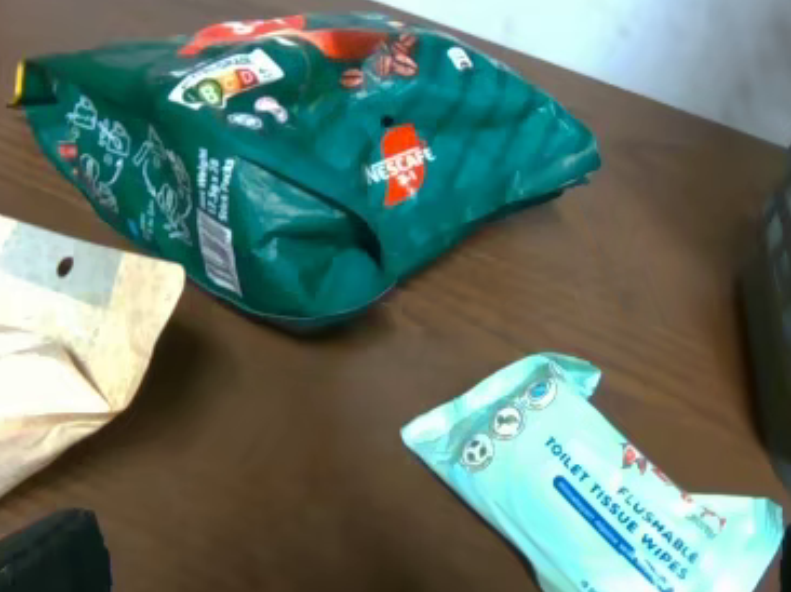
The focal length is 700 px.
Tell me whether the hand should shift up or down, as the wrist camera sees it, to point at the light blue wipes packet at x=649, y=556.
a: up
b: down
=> b: down
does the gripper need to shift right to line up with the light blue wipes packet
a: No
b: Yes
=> b: Yes
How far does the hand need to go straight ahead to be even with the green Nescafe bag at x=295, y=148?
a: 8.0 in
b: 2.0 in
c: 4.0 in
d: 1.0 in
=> a: 8.0 in
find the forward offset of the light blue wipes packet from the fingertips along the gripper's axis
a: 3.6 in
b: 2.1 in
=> a: 3.6 in
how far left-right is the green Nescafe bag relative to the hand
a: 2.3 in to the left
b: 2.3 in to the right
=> a: 2.3 in to the left
